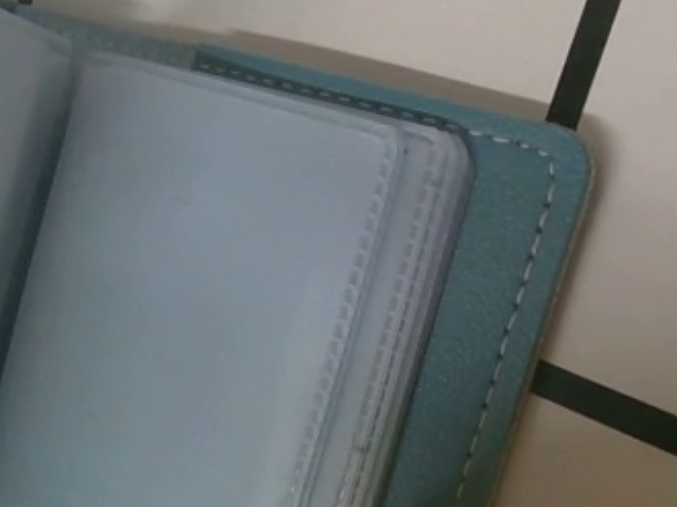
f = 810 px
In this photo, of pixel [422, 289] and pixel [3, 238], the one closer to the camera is pixel [422, 289].
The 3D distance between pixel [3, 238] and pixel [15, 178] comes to 0.3 inches.
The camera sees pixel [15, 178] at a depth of 4.4 inches.
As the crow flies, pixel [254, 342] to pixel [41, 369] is 1.4 inches.
